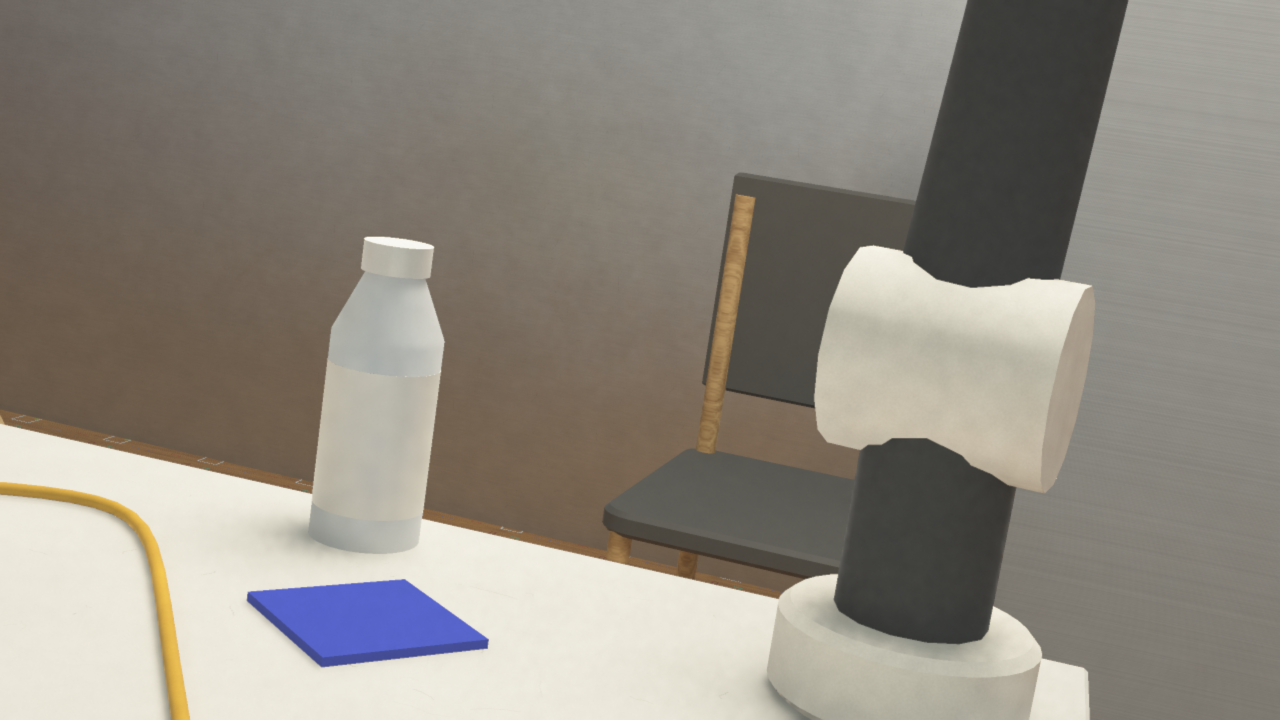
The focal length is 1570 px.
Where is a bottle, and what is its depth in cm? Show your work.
Position in the image: (379, 405)
Edge pixels: (360, 552), (399, 239)
Apparent size = sqrt((399 - 360)^2 + (552 - 239)^2) = 315 px
True size: about 13.7 cm
Distance from the camera = focal length * true size / apparent size = 1570 * 13.7 / 315 = 68.3 cm
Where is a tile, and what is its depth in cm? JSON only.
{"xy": [365, 622], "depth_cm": 59.1}
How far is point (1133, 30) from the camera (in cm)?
203.1
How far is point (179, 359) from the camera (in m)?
3.47
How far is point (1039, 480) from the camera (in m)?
0.55
